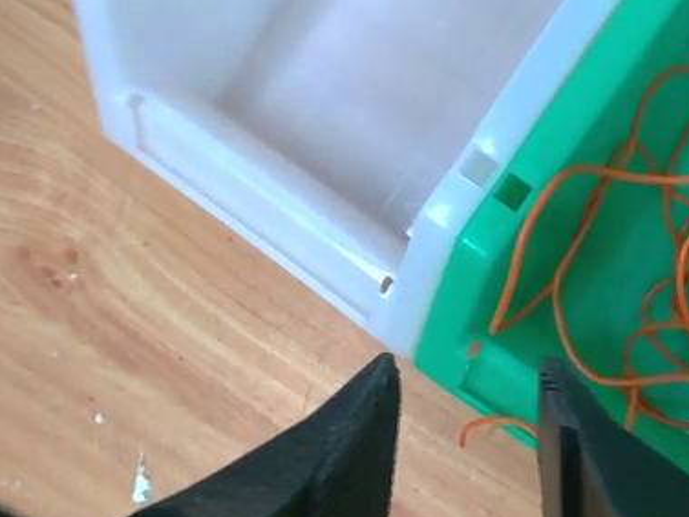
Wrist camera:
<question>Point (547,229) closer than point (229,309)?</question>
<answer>Yes.</answer>
